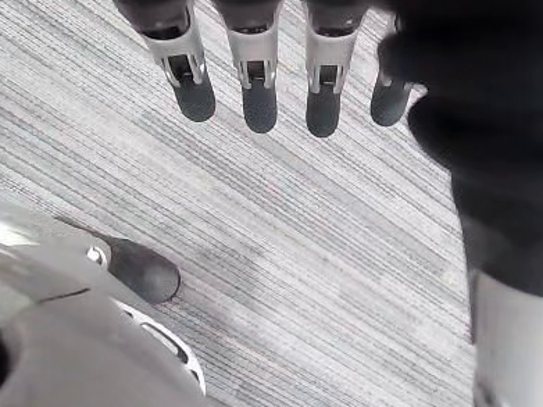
The camera sees the spot at (x=84, y=100) at a depth of 21.6 inches.
The camera sees the spot at (x=267, y=229) at a depth of 22.7 inches.
The camera sees the spot at (x=117, y=235) at a depth of 21.5 inches.
The camera sees the spot at (x=9, y=109) at a depth of 21.1 inches.
The camera sees the spot at (x=25, y=171) at a depth of 21.0 inches.
The camera sees the spot at (x=514, y=291) at a depth of 2.8 inches.
The scene depth at the spot at (x=7, y=82) is 21.2 inches.
